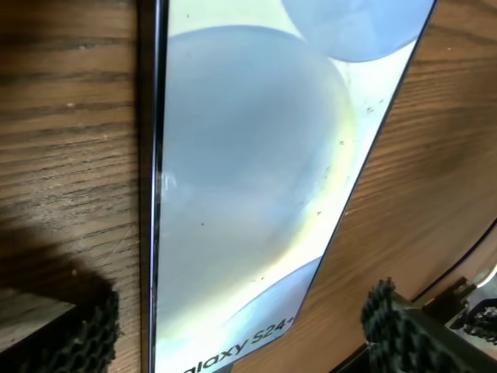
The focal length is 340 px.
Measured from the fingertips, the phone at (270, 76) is 6.3 cm away.
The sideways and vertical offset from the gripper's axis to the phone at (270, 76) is 1.0 cm right and 6.2 cm up.
